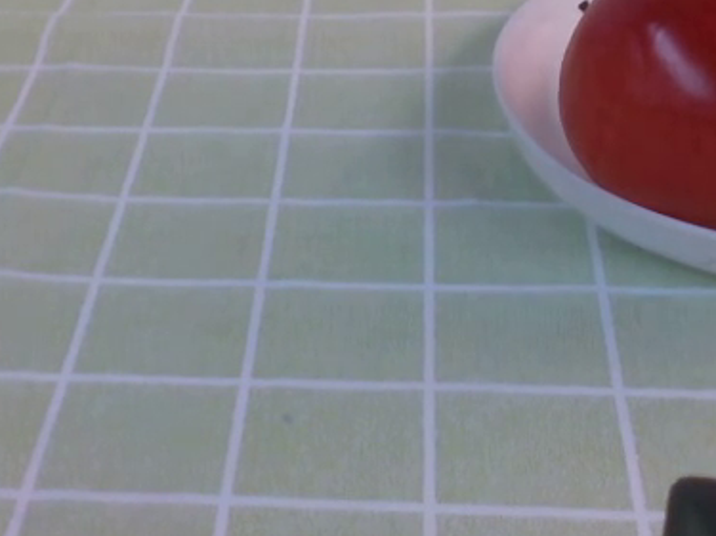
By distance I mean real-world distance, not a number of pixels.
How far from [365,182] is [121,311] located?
9.2cm

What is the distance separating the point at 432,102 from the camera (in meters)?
0.402

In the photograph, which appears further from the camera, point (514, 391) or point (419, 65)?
point (419, 65)

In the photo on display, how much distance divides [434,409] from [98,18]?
0.246 m

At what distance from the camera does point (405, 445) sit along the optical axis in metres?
0.281

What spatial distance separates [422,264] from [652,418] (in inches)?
3.22

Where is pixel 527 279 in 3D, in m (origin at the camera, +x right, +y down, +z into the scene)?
(0.048, 0.003, 0.328)

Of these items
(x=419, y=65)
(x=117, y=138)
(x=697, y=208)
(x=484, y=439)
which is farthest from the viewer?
(x=419, y=65)

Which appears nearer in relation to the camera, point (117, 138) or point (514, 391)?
point (514, 391)

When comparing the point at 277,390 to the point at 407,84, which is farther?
the point at 407,84

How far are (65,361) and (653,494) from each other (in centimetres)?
15.4

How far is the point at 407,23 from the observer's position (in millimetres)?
446

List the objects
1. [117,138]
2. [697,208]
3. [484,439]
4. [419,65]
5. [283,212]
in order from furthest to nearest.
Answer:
[419,65] > [117,138] > [283,212] > [697,208] > [484,439]

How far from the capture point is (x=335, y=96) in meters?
0.407

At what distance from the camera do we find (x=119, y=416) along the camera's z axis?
0.953 ft

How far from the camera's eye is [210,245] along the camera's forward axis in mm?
344

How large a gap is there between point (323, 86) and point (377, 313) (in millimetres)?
122

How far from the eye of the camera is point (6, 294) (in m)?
0.329

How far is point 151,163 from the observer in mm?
378

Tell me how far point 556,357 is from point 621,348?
0.69 inches

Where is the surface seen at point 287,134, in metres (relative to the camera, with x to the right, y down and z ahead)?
(-0.024, -0.045, 0.389)

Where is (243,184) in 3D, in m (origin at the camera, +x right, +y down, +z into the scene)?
(-0.037, -0.027, 0.368)

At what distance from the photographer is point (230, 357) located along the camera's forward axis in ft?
1.005
